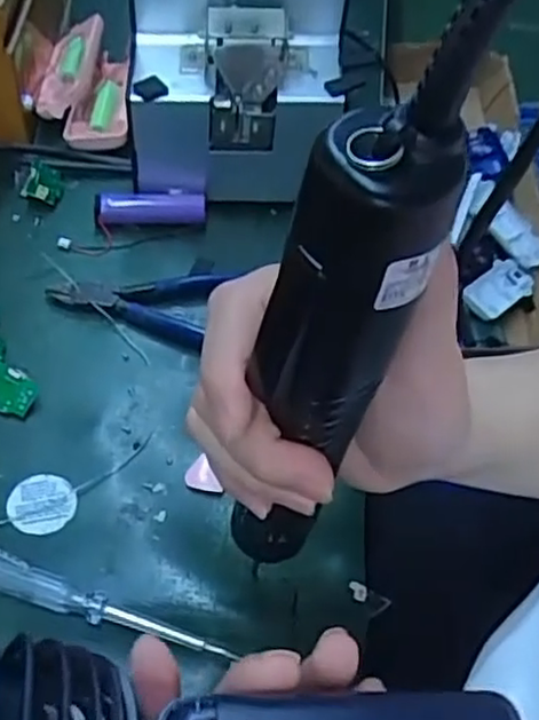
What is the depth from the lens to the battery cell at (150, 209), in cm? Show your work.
Edges: (94, 211), (206, 208)
Real size across the line of sight ≈ 7.1 cm
Apparent size = √((206 − 94)² + (211 − 208)²) = 112 px
Focal length ≈ 770 px
Depth = focal length × real size ÷ apparent size = 770 × 7.1 ÷ 112 = 48.8 cm
